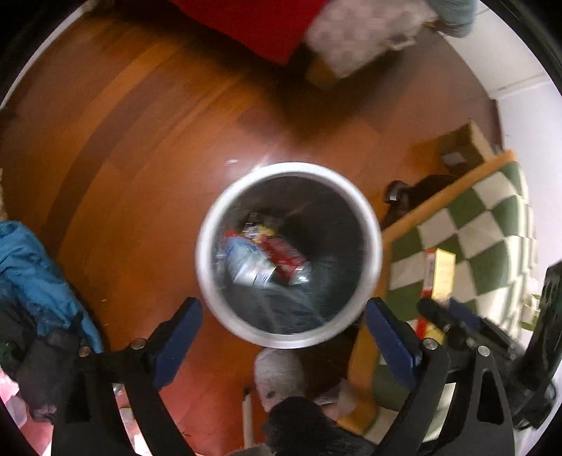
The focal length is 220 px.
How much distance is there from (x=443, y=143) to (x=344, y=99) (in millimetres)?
504

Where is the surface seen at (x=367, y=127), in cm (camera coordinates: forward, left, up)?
(58.2, -26.6, 35.0)

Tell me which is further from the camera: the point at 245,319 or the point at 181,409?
the point at 181,409

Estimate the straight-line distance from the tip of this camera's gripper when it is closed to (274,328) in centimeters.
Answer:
17.8

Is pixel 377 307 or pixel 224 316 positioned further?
pixel 224 316

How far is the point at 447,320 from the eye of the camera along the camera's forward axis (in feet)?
0.410

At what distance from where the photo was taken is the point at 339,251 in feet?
1.182

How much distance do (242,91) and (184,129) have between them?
19.3 cm

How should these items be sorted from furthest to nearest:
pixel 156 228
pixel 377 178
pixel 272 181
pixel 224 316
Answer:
1. pixel 377 178
2. pixel 156 228
3. pixel 272 181
4. pixel 224 316

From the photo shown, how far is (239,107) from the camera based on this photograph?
48.4cm

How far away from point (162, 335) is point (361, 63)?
536mm

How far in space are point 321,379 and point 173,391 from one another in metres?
0.454

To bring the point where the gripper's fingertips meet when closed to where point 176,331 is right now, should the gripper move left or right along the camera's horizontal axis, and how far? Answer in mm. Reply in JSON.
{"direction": "left", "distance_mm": 48}

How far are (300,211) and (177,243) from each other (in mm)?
291

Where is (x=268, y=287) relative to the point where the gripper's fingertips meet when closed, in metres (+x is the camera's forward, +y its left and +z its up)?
(0.300, 0.030, -0.067)

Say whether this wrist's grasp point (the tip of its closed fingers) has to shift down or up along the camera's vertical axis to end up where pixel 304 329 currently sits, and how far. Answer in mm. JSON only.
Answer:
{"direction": "down", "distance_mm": 96}

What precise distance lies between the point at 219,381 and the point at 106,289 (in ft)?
1.292

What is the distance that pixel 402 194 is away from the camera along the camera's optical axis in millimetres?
557

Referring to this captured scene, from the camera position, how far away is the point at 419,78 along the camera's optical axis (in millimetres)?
675

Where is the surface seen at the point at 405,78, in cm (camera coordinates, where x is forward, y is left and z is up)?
(64.4, -54.3, 71.5)

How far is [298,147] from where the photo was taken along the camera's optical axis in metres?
0.527

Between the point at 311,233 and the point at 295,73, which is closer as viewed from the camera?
the point at 311,233

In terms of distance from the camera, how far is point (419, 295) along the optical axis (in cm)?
28.7

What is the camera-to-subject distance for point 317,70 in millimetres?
467

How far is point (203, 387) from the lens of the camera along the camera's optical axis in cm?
47.4

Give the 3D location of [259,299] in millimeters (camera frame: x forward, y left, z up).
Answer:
(367, 43, -108)

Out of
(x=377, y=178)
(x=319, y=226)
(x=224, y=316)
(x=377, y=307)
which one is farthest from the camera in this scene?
(x=377, y=178)
